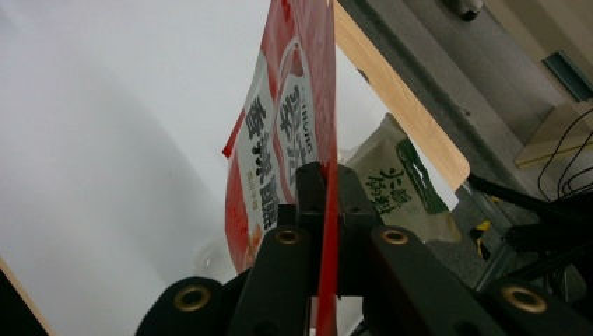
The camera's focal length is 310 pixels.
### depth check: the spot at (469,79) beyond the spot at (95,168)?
Yes.

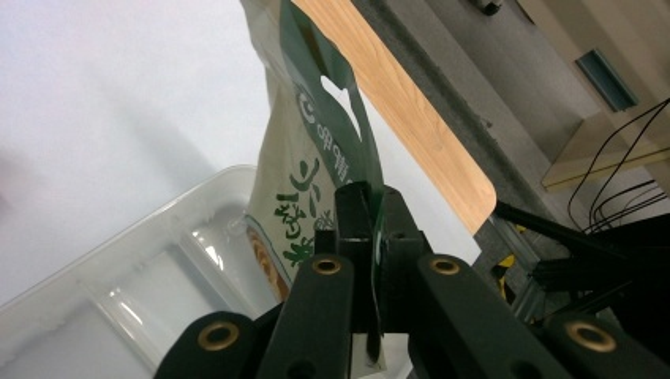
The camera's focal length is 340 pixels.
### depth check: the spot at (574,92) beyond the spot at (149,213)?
Yes.

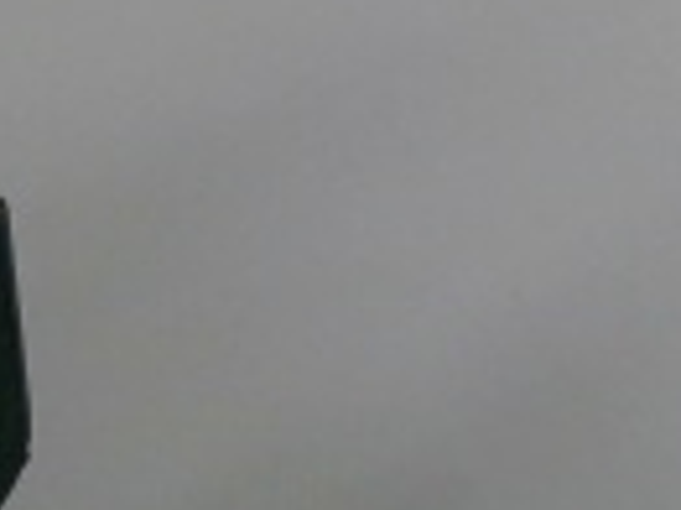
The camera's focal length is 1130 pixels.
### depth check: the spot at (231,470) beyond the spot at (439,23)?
No.

